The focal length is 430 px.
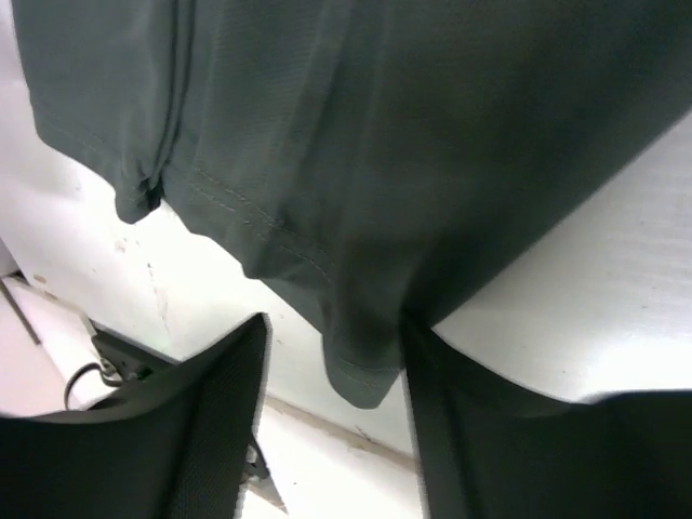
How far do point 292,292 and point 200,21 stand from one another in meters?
0.099

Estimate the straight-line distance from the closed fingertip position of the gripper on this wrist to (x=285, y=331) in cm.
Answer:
5.9

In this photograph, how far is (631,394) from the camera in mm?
33

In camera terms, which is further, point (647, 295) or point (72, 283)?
point (72, 283)

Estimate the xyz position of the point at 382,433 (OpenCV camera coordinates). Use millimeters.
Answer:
(16, 79, 197)

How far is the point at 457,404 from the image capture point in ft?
0.231

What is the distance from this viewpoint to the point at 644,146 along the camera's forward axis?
0.088m

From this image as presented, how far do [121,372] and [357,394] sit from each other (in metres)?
0.273

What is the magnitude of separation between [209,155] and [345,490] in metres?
0.190

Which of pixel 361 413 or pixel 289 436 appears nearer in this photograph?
pixel 361 413

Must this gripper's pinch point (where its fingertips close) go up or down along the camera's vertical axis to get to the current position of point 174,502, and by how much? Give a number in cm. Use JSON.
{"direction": "down", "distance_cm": 2.1}

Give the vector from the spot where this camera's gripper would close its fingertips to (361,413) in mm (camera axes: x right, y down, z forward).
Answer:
(11, 51, 49)

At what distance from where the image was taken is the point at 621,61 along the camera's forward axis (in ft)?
0.265

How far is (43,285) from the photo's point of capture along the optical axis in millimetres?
405

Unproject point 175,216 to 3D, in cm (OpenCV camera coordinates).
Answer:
(-8.3, -2.3, 20.5)

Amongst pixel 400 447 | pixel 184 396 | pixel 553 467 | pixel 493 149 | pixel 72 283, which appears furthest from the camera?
pixel 72 283

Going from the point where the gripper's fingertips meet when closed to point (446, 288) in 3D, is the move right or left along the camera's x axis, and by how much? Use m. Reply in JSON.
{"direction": "right", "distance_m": 0.035}

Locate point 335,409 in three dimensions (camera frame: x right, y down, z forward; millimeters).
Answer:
(-6, 72, 210)

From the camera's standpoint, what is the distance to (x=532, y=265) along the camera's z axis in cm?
11.6

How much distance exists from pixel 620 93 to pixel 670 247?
0.121ft

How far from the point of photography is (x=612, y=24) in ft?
0.256

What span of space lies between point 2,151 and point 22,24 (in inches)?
6.16

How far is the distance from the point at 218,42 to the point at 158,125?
56 mm

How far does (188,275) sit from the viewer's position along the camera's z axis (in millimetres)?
227

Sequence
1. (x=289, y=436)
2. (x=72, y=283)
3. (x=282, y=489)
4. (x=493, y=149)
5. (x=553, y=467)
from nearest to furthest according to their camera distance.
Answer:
(x=553, y=467), (x=493, y=149), (x=289, y=436), (x=282, y=489), (x=72, y=283)

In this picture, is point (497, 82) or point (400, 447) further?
point (400, 447)

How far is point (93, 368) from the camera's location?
40.1cm
